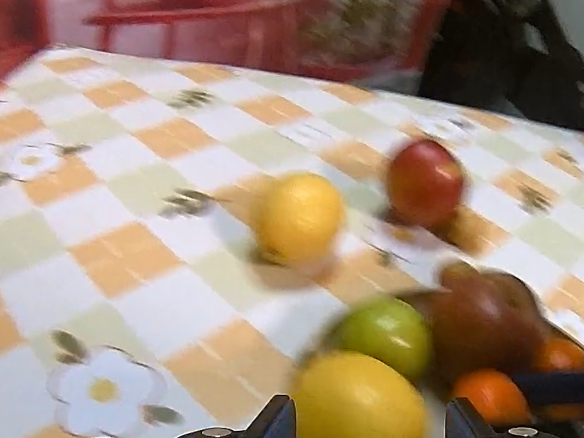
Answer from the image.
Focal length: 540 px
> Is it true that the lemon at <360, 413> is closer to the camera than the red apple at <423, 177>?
yes
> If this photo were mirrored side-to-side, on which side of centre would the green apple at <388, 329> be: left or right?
left
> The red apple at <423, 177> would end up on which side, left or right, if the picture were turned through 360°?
right
